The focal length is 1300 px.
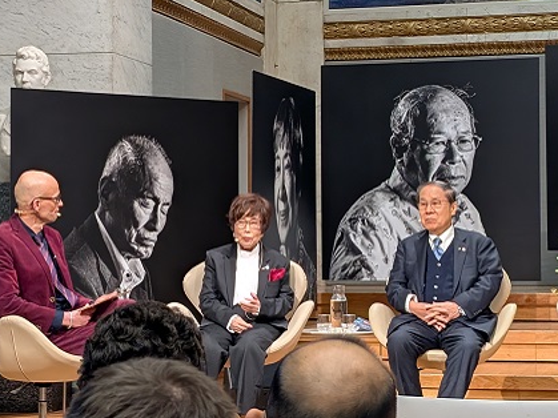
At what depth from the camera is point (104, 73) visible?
8548 mm

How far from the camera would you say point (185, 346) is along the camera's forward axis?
9.68 feet

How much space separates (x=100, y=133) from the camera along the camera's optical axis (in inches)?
311

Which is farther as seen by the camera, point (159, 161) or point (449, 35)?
point (449, 35)

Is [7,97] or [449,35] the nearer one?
[7,97]

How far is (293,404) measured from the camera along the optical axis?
1875 mm

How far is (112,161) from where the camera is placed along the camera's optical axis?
26.1ft

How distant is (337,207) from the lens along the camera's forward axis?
10906 mm

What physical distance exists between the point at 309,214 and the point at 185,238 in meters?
2.18

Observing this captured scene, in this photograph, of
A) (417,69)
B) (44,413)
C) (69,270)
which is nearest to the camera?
(44,413)

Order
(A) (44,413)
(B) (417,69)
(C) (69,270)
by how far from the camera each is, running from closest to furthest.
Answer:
(A) (44,413) < (C) (69,270) < (B) (417,69)

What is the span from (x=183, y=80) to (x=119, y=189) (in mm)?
2485

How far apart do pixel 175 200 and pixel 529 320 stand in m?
3.96

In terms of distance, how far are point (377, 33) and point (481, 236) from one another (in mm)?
5110

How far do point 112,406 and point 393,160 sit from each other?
380 inches

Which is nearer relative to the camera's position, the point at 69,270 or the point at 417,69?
the point at 69,270

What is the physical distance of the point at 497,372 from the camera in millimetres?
9264

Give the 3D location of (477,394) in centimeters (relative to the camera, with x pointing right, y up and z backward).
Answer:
(137, -128, -894)

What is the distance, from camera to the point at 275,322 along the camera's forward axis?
7.36 meters

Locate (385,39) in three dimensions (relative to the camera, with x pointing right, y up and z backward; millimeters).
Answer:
(1009, 1609, -12290)

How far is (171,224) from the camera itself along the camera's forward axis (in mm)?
8179

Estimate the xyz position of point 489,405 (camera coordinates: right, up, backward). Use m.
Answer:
(0.40, -0.37, -2.46)

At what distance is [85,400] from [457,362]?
19.2 feet
